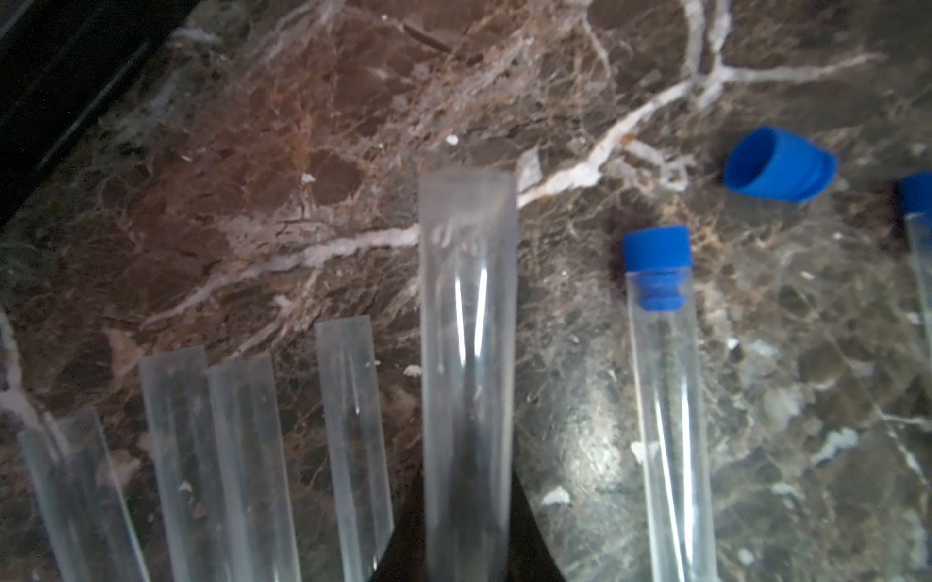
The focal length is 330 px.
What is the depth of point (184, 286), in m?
0.10
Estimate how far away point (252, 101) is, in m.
0.10
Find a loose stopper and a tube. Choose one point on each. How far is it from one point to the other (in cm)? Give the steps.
Loose stopper: pixel (779, 163), depth ≈ 8.1 cm
Tube: pixel (670, 428), depth ≈ 9.4 cm
Offset in the image plane ≈ 6.9 cm
Depth offset = 9.4 − 8.1 = 1.3 cm
Distance = √(offset in the image plane² + depth offset²) = √(6.9² + 1.3²) = 7.0 cm
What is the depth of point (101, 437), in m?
0.10
